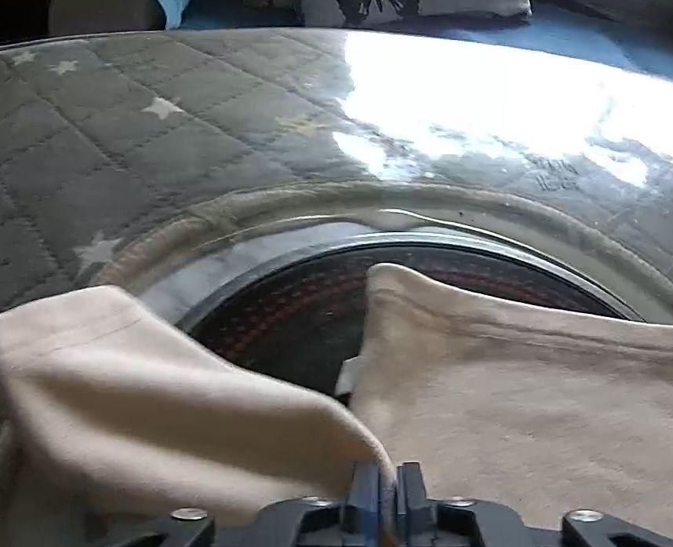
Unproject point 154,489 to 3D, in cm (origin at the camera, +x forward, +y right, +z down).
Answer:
(14.8, -5.2, 5.8)

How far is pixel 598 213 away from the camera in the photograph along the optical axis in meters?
0.28

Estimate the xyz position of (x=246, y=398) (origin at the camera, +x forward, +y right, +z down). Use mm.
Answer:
(164, -26, 35)

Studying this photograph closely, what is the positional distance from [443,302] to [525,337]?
3.5 cm

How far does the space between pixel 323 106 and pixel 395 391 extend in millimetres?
191

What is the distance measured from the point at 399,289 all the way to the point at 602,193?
14.6cm

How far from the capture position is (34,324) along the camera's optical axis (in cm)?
16.4

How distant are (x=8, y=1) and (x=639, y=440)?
2328mm

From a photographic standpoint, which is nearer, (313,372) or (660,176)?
(313,372)

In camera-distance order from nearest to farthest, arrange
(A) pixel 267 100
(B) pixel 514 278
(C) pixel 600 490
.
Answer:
(C) pixel 600 490 → (B) pixel 514 278 → (A) pixel 267 100

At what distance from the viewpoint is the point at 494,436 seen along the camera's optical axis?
18.7 cm

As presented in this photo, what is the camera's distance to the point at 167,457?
15.6cm

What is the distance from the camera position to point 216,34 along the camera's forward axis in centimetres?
39.5

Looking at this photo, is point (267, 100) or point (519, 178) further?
point (267, 100)

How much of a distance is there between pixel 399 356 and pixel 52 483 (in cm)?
13.0

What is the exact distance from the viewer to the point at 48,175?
0.27m

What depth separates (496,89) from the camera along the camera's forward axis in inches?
14.18

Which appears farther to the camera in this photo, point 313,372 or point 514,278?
point 514,278

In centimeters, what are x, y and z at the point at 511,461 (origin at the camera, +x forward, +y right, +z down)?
(18.1, 5.8, 6.2)

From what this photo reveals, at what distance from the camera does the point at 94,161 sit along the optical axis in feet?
0.93

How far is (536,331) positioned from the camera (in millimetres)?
219

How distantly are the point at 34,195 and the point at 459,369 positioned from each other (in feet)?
0.71

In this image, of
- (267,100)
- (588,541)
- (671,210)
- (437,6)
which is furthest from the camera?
(437,6)
